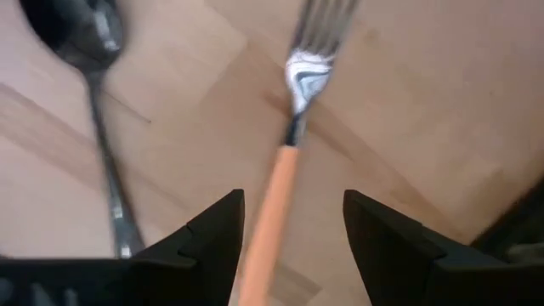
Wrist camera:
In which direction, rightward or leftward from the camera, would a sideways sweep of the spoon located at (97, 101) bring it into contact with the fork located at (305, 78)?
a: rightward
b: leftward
a
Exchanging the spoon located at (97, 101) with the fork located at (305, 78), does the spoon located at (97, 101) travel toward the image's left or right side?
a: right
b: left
a
